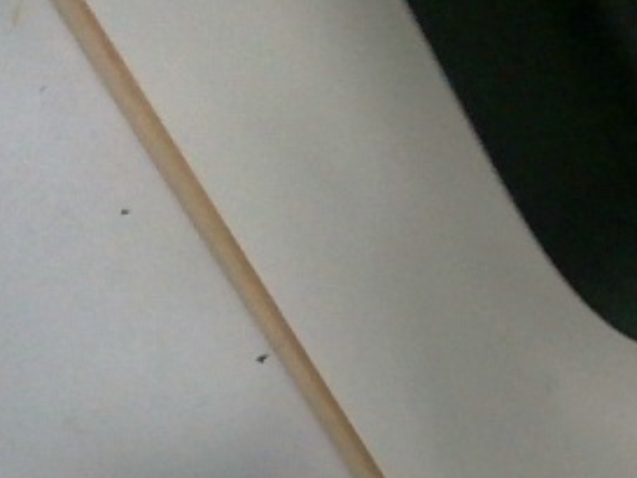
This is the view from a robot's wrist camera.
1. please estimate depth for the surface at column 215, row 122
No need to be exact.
About 18 cm from the camera.
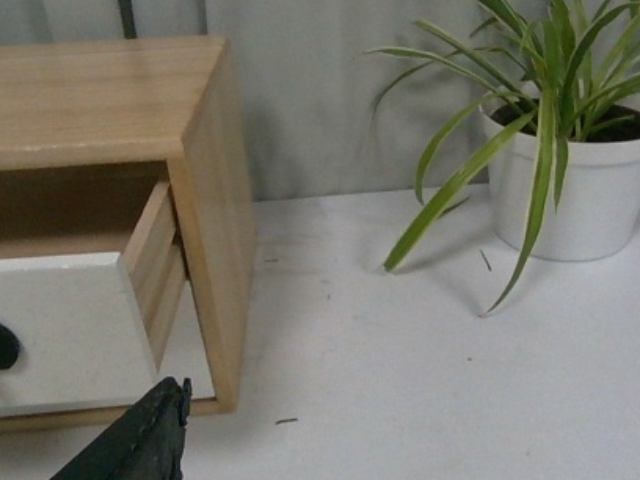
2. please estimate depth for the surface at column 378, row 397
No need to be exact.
About 45 cm from the camera.
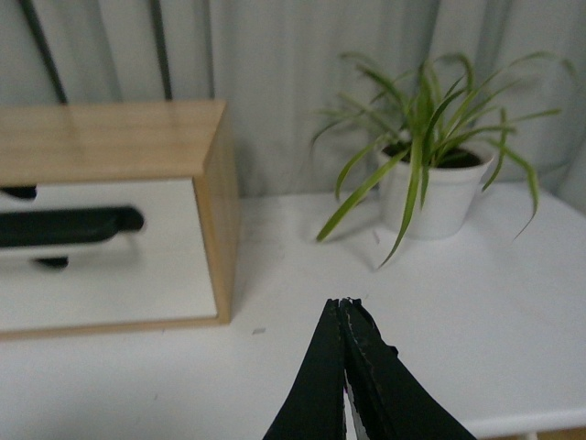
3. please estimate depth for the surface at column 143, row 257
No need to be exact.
About 38 cm from the camera.
